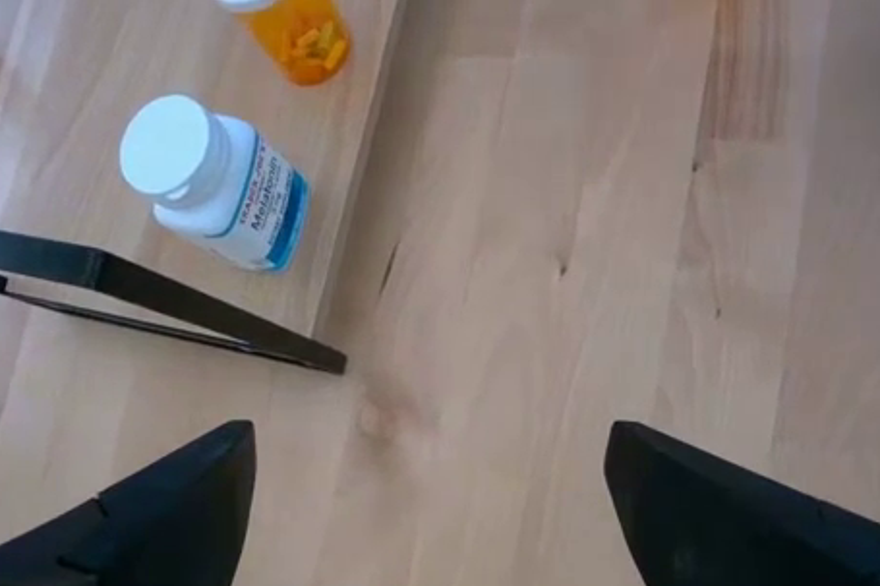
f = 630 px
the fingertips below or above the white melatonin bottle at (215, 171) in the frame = Below.
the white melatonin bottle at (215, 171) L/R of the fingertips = Left.
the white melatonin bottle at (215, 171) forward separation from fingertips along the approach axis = 15 centimeters.
